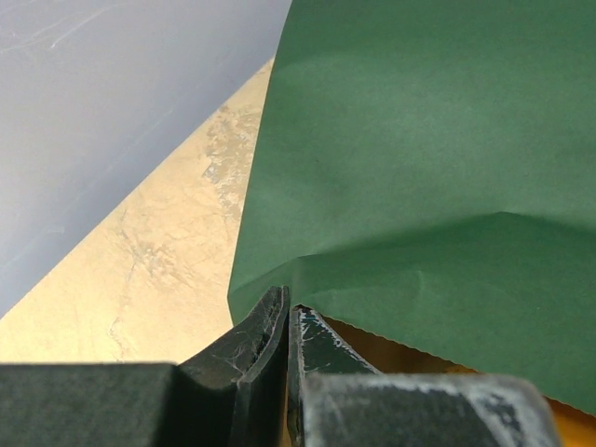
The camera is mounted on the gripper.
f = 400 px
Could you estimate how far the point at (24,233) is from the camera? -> 413 millimetres
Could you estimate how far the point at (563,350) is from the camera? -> 141 millimetres
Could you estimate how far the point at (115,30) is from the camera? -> 361 millimetres
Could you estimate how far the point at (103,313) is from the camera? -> 352 millimetres
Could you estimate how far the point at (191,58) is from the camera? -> 416 millimetres
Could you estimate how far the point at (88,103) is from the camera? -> 383 millimetres
